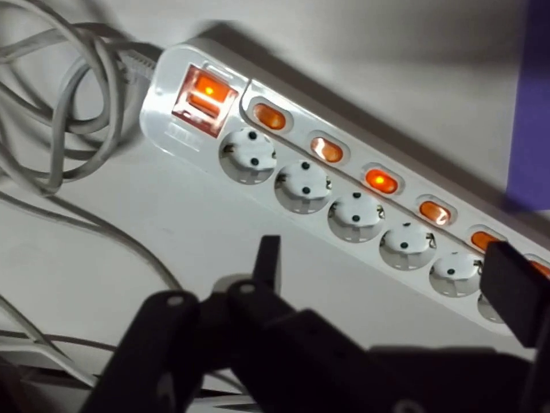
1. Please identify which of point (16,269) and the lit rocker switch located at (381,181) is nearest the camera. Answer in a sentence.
Of point (16,269) and the lit rocker switch located at (381,181), the camera is closer to the lit rocker switch located at (381,181).
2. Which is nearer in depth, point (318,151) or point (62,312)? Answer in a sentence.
Between point (318,151) and point (62,312), the one closer to the camera is point (318,151).
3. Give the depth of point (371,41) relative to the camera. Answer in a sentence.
Point (371,41) appears at a camera distance of 27.6 cm.
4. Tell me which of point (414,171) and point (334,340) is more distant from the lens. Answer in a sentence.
Between point (334,340) and point (414,171), the one that lies farther from the camera is point (414,171).
